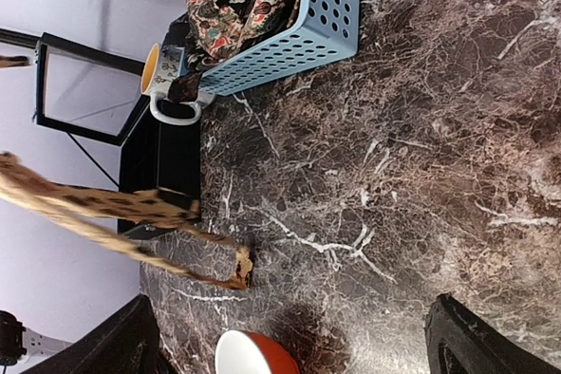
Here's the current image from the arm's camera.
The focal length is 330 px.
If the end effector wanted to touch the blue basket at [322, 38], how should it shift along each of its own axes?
right by 2.6 centimetres, up by 6.1 centimetres, forward by 22.6 centimetres
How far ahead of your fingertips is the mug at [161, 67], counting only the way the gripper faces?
40.4 centimetres
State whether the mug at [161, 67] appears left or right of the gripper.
left
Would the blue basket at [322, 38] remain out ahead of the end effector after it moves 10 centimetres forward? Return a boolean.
true
